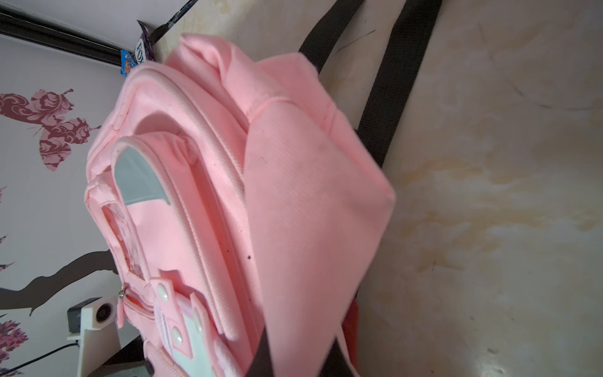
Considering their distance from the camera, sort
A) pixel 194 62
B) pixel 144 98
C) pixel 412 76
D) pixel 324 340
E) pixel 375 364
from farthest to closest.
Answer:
pixel 375 364 → pixel 412 76 → pixel 144 98 → pixel 194 62 → pixel 324 340

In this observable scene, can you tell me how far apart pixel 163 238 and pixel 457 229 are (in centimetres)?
18.8

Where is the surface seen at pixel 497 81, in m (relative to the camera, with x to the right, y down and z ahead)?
(0.115, -0.054, 0.119)

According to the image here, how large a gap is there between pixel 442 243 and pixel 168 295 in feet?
0.62

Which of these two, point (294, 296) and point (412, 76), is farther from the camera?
point (412, 76)

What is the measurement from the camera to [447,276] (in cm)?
13.8

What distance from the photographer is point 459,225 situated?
0.437 feet

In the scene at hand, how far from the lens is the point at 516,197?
0.12 m

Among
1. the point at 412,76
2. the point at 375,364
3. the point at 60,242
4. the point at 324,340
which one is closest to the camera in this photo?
the point at 324,340

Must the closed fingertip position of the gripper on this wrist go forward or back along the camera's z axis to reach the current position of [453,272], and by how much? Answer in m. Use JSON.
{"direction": "forward", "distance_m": 0.041}

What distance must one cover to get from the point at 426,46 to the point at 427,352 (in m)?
0.20

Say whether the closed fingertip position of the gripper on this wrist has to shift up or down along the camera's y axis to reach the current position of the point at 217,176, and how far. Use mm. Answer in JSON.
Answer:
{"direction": "up", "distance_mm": 54}

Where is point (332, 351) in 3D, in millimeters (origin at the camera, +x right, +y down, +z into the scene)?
(11, 45, 61)

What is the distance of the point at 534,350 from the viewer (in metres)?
0.11

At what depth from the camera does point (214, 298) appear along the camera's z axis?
109mm

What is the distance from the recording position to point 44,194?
1.626ft

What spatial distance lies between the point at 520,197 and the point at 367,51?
133 mm

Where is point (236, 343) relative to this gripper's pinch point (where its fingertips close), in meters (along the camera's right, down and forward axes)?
(-0.031, 0.029, 0.017)

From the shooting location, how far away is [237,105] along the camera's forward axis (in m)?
0.09

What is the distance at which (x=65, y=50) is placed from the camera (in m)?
0.50

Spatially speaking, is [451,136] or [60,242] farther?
[60,242]

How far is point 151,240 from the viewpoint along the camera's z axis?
0.15 metres

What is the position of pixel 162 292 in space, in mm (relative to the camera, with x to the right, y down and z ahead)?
(-95, 74, 152)

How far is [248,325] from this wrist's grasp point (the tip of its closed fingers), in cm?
3.7

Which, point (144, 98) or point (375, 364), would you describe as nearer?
point (144, 98)

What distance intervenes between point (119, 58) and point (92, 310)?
592 mm

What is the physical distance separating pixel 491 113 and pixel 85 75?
0.80 m
